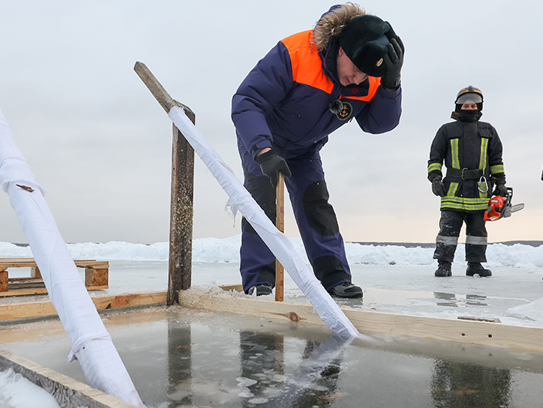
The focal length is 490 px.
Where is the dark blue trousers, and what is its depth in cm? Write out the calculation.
Location: (305, 219)
Edges: (287, 160), (324, 287)
Span in pixels = √((324 − 287)² + (287 − 160)²) = 132 px
Actual span ≈ 78.1 cm
Depth = focal length × actual span / span in pixels = 490 × 78.1 / 132 = 289.9 cm
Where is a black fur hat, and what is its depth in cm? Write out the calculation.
Location: (367, 42)
Edges: (363, 15), (372, 76)
Span in pixels = √((372 − 363)² + (76 − 15)²) = 62 px
Actual span ≈ 27.6 cm
Depth = focal length × actual span / span in pixels = 490 × 27.6 / 62 = 218.1 cm
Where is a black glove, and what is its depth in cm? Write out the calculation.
Location: (392, 65)
Edges: (389, 89), (396, 39)
Span in pixels = √((396 − 389)² + (89 − 39)²) = 50 px
Actual span ≈ 23.3 cm
Depth = focal length × actual span / span in pixels = 490 × 23.3 / 50 = 228.3 cm
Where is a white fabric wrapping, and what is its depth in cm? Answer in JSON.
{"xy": [44, 236], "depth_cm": 141.1}
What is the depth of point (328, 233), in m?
2.892
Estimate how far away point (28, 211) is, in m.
1.448
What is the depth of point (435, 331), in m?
1.764
